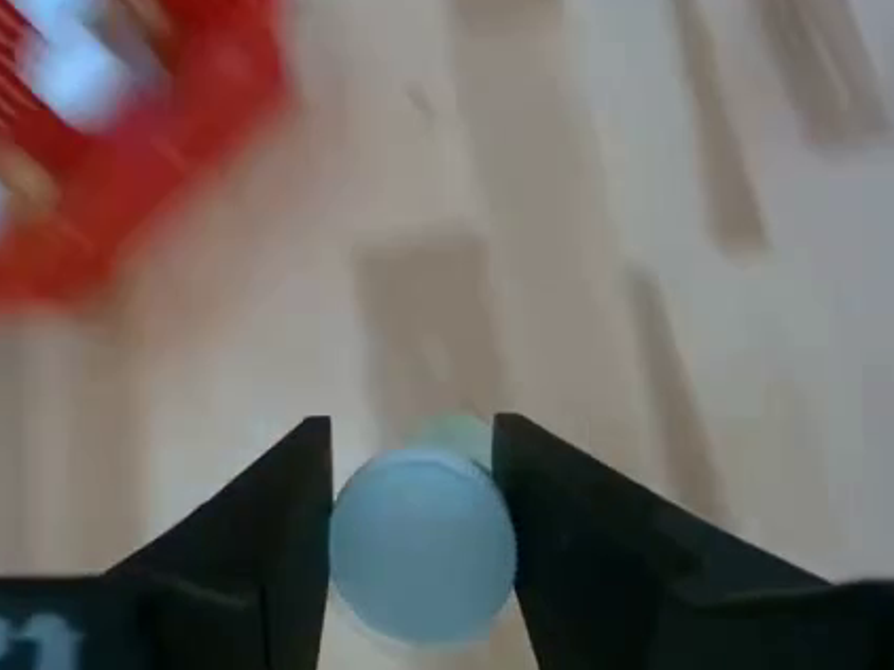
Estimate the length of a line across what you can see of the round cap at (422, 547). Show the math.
True size ≈ 2.5 cm
Endpoints: (422, 450), (422, 643)
Apparent size = 643 - 450 = 193 px
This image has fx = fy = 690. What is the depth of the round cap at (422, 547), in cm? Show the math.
Distance = focal length * true size / apparent size = 690 * 2.5 / 193 = 8.9 cm
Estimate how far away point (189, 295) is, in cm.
25.2
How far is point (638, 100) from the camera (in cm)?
23.0
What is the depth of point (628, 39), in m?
0.23
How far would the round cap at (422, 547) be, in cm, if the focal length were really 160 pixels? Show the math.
Distance = focal length * true size / apparent size = 160 * 2.5 / 193 = 2.1 cm
